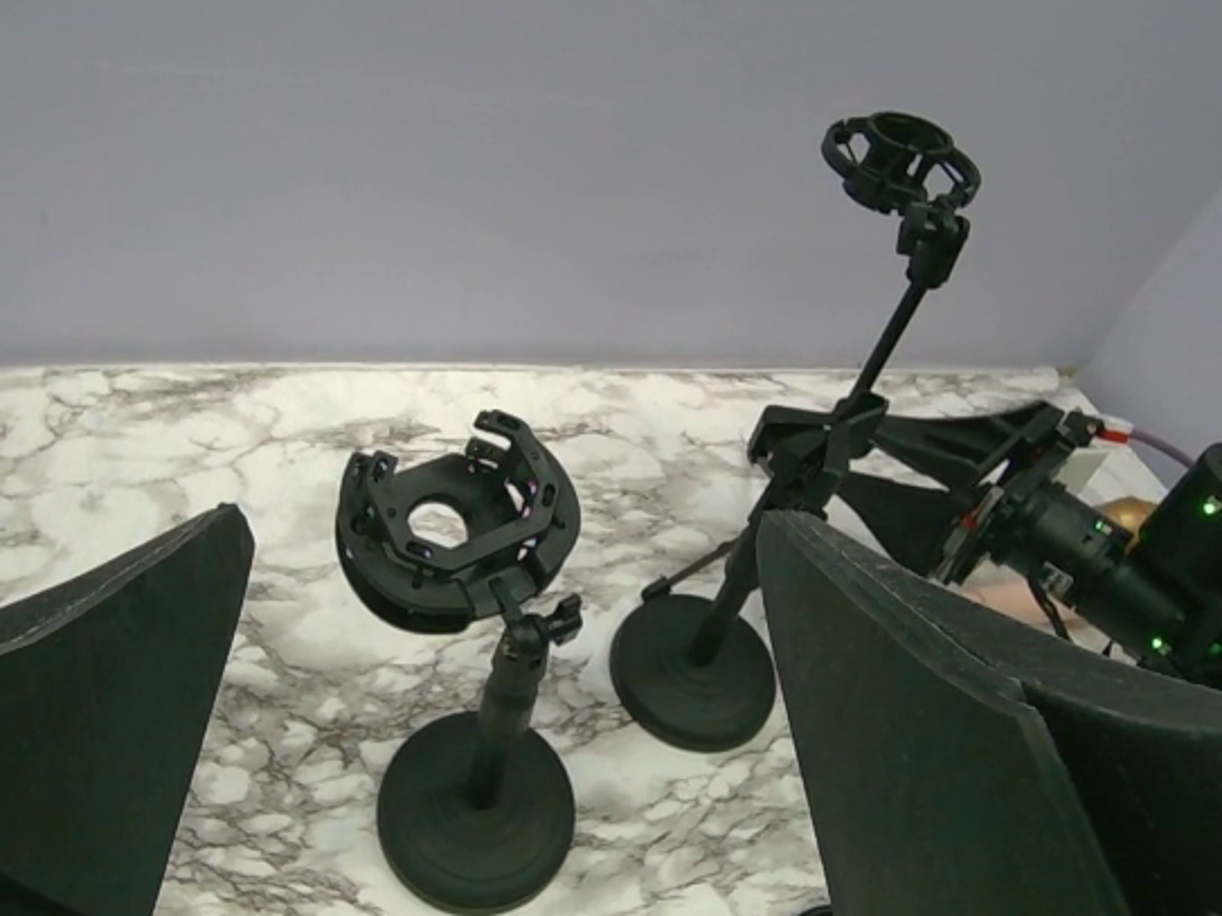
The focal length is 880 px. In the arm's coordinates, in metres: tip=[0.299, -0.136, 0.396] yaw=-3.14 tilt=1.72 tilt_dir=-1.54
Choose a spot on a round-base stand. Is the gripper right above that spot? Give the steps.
Round-base stand: at (703, 707)
Spot straight below the gripper: below the image
Offset right in the image ≈ 0.173 m
Offset up in the image ≈ 0.194 m
Image right, in the arm's axes = (cos(yaw), sin(yaw)) = (cos(-3.14), sin(-3.14)) = (-1.000, -0.002)
Image up, in the arm's axes = (-sin(yaw), cos(yaw)) = (0.002, -1.000)
Move = offset right × image right + offset up × image up = 0.173 × (-1.000, -0.002) + 0.194 × (0.002, -1.000) = (-0.173, -0.194) m
New position = tip + move = (0.299, -0.136) + (-0.173, -0.194) = (0.126, -0.330) m
Distance to move = √((-0.173)² + (-0.194)²) = 0.260 m
Lined up (within 0.02 m)? 0.260 ≥ 0.02, so no
